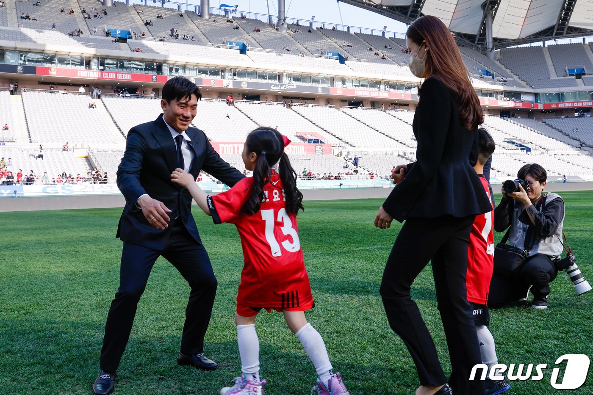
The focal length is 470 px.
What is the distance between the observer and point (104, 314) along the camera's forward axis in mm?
4789

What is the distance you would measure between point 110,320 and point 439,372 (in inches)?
82.9

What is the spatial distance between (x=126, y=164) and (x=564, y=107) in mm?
65918

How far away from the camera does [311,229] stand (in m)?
11.9

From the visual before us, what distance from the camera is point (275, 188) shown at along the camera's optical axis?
9.51 feet

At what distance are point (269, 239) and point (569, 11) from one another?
212ft

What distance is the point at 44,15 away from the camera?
4388 cm

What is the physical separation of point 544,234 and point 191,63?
4373cm

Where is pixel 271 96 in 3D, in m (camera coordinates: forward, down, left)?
(50.75, -10.88, 2.68)

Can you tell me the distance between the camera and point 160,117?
11.3 ft

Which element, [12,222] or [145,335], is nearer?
[145,335]

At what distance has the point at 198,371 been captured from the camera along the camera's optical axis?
335 cm

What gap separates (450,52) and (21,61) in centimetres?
4409

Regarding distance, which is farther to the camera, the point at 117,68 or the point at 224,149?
the point at 117,68

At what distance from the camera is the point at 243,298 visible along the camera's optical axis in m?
2.87

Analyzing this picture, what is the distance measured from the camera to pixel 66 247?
9430mm

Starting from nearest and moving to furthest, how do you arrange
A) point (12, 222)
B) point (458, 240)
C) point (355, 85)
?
point (458, 240) → point (12, 222) → point (355, 85)

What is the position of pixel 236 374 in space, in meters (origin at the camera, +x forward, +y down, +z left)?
(3.28, 1.23, 0.42)

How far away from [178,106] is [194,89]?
0.54 ft

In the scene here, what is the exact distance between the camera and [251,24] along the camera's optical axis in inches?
2156

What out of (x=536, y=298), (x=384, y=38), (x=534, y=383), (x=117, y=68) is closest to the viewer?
(x=534, y=383)

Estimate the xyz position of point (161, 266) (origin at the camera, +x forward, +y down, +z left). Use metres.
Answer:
(7.42, 1.10, 2.13)

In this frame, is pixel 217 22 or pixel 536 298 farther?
pixel 217 22
